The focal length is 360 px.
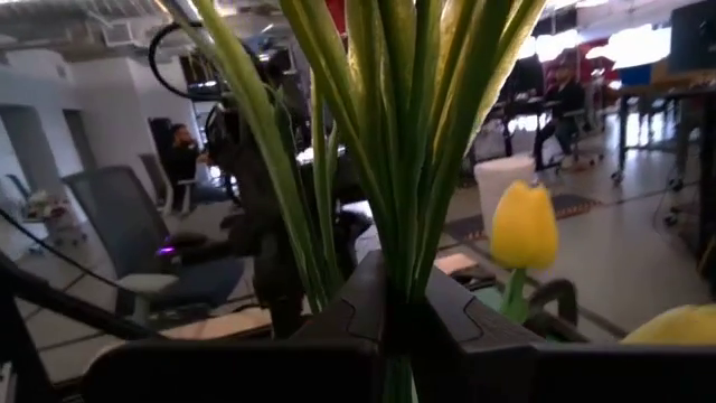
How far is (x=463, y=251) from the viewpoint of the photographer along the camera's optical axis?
2.83 metres

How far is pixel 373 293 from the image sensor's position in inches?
3.01

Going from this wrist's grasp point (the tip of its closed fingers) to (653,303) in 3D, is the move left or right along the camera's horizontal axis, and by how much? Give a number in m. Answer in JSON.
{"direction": "right", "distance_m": 1.523}

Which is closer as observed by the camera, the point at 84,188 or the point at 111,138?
the point at 84,188

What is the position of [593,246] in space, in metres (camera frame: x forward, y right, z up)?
(2.588, 1.656, -0.313)

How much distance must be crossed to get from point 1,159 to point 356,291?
5.62 meters

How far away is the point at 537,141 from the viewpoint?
4.47 meters

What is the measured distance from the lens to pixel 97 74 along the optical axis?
4.19m

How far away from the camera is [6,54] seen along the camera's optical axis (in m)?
3.92

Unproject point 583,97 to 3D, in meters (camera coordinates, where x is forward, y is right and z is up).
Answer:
(4.330, 2.652, 1.256)

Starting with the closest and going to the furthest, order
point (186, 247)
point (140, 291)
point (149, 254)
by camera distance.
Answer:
point (186, 247) < point (140, 291) < point (149, 254)

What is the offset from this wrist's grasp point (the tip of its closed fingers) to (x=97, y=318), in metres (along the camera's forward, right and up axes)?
(0.387, -0.373, -0.140)

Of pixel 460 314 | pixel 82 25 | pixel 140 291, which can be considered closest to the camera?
pixel 460 314

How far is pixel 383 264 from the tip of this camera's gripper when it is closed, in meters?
0.02

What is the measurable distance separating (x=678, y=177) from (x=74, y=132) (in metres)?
6.35

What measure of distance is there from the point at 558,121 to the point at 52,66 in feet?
19.55

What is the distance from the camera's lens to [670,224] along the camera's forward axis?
2.72m

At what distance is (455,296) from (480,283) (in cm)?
63.2

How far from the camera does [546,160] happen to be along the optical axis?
4.54m

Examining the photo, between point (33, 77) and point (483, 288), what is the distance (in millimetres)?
5394

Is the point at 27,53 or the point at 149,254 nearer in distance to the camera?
the point at 149,254

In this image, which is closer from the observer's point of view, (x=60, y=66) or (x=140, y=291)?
(x=140, y=291)

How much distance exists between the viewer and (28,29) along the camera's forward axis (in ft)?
12.45

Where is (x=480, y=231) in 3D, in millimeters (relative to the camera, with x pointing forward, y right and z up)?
(3153, 1027, -243)

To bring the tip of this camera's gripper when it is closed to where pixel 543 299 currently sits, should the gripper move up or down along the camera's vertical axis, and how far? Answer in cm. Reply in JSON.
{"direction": "down", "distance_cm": 13.2}

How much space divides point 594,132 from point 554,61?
39.05 inches

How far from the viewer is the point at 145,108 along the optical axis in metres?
4.32
